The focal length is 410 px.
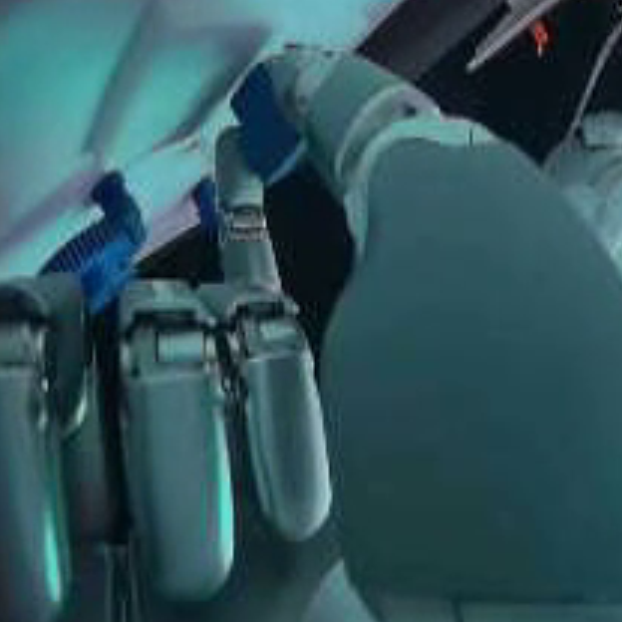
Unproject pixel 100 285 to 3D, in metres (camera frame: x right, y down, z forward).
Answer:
(-0.094, -0.007, 0.167)

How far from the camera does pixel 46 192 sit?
0.110 meters

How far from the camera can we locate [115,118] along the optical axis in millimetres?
97

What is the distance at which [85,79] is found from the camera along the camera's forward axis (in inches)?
3.21

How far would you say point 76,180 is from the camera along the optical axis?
119 millimetres

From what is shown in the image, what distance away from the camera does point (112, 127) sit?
0.324 ft

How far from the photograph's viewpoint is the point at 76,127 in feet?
0.311

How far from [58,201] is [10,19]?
7.6 centimetres

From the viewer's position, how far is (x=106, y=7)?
0.068 metres

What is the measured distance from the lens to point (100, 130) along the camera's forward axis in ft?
0.331

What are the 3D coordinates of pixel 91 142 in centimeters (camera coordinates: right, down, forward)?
(-6.7, -3.9, 10.7)

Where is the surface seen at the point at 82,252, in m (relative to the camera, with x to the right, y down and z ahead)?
(-0.099, -0.018, 0.158)

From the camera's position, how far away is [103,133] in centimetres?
10.1
